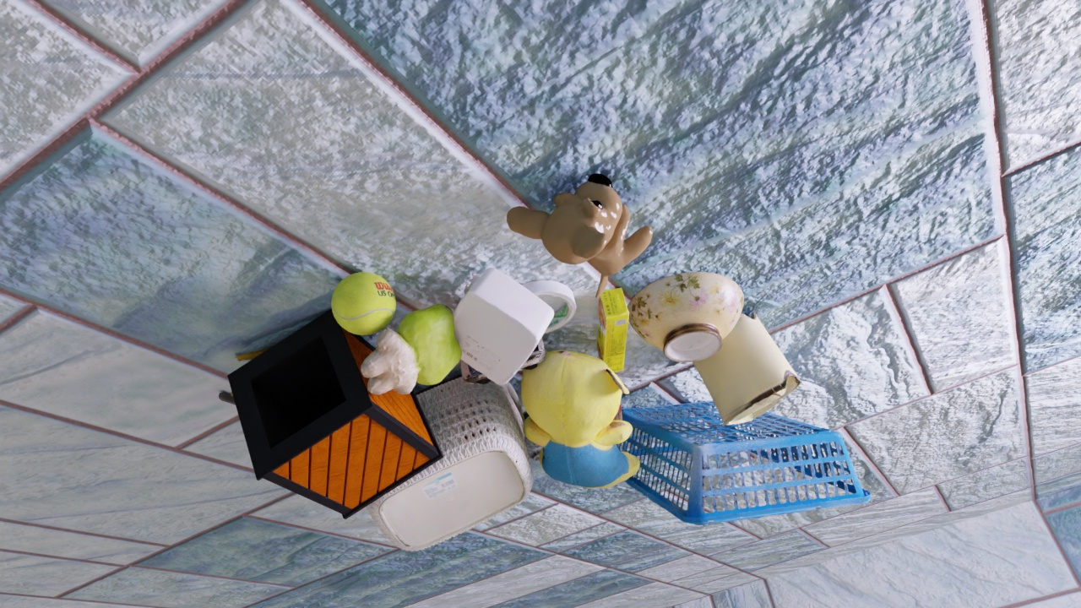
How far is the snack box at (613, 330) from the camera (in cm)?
97.4
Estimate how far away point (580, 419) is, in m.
0.961
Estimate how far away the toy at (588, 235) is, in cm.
75.3
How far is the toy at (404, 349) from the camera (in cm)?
80.7
